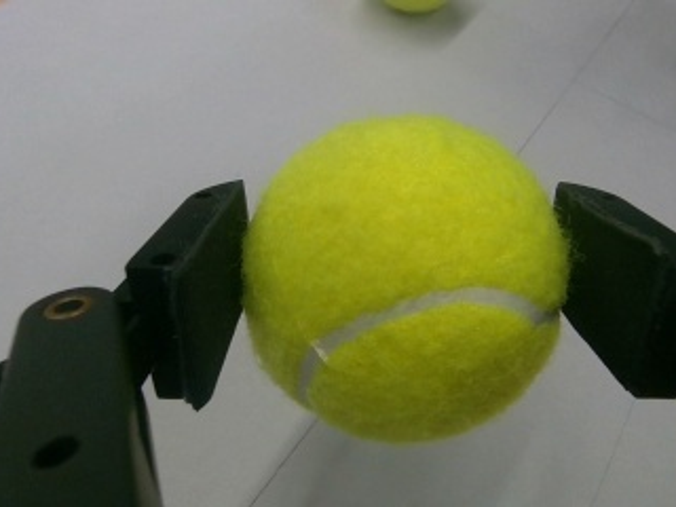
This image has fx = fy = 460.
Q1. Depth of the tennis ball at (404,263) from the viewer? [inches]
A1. 3.1 inches

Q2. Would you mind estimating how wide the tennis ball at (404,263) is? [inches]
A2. 2.6 inches

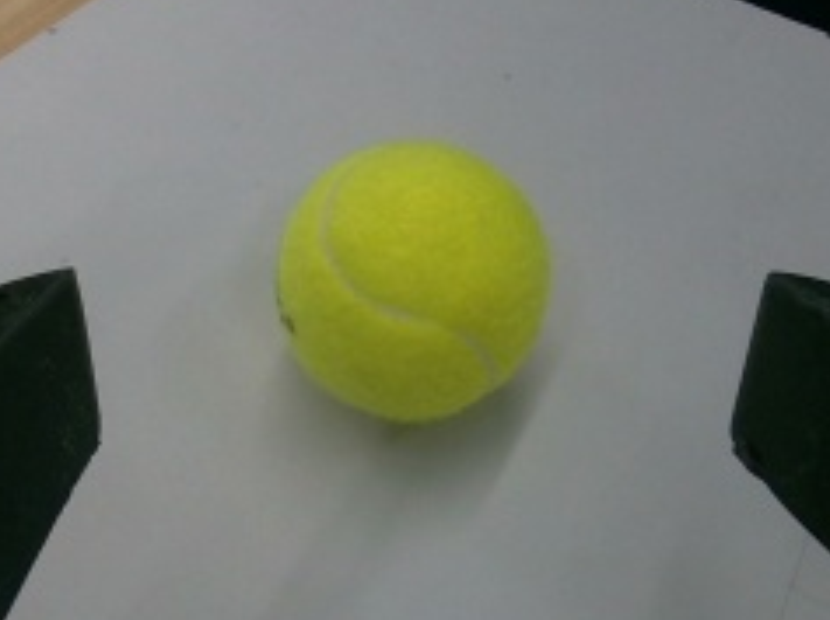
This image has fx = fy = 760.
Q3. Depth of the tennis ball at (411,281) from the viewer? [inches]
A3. 6.2 inches

